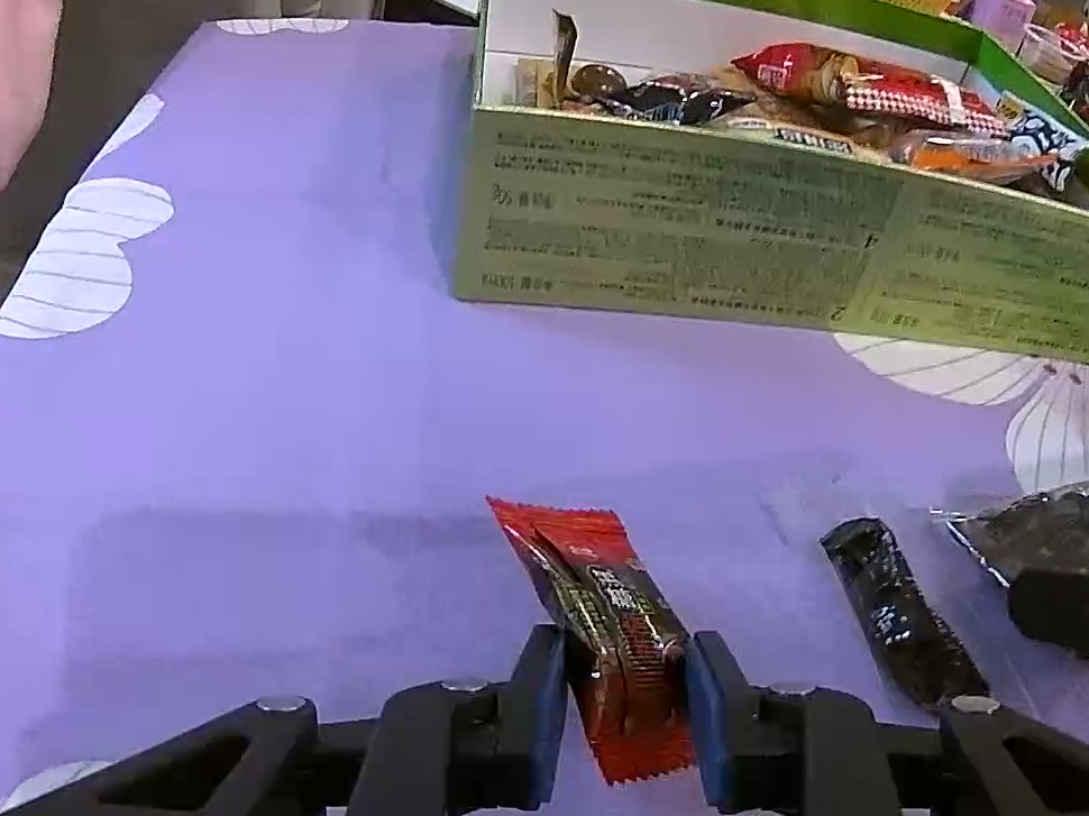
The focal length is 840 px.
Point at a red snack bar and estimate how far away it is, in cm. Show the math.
Position in the image: (610, 612)
Endpoints: (564, 509), (673, 772)
Apparent size = sqrt((673 - 564)**2 + (772 - 509)**2) = 285 px
Physical size ~ 5.4 cm
Distance = focal length * physical size / apparent size = 840 * 5.4 / 285 = 15.9 cm
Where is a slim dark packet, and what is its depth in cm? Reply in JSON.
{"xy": [900, 612], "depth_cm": 20.1}
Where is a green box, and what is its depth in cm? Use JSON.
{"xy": [799, 240], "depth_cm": 25.7}
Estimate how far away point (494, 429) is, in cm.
22.9
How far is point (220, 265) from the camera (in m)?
0.253
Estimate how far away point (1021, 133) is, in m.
0.342
